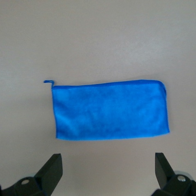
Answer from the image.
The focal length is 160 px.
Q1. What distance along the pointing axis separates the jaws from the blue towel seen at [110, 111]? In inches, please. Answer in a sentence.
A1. Only counting the approach direction, the blue towel seen at [110, 111] is forward of the fingertip plane by 9.7 in.

